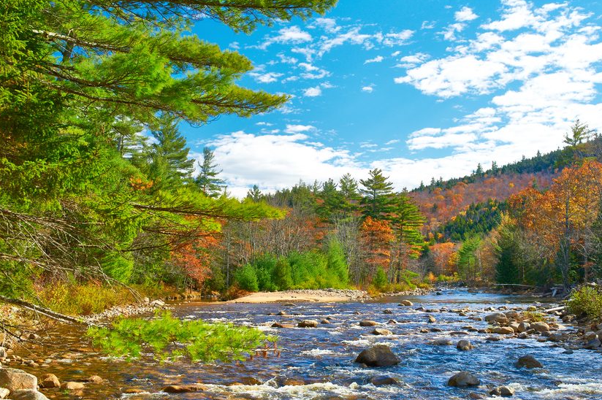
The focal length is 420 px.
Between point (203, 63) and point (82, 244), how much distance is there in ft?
8.56

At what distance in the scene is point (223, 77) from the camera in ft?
15.7

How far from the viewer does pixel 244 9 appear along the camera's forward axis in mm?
4844

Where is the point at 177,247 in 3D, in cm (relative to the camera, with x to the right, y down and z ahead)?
(-151, 59, 521)

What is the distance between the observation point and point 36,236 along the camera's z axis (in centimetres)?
420

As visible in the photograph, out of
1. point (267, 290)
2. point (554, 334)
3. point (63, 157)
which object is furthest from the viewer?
point (267, 290)

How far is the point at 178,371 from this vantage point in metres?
8.82

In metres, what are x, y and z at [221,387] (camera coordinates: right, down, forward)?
(-1.47, 3.48, 7.86)

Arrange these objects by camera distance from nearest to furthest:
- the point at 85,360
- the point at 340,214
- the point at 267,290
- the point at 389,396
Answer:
the point at 389,396, the point at 85,360, the point at 267,290, the point at 340,214

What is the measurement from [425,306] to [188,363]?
19.3m

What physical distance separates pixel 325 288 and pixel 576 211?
65.0 feet

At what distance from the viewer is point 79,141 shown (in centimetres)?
399

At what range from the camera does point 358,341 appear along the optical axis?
13228 millimetres

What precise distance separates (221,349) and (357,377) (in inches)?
231

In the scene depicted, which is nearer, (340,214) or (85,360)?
(85,360)

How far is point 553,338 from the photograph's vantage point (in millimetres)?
13202

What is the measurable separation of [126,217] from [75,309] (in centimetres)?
1337

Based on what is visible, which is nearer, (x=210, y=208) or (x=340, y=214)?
(x=210, y=208)

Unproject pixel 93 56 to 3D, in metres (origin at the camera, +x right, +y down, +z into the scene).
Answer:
(-2.41, -1.67, 5.01)

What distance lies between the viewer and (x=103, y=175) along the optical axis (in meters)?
4.19

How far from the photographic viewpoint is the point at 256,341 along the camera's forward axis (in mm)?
4122

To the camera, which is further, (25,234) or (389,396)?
(389,396)

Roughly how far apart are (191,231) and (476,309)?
75.0ft
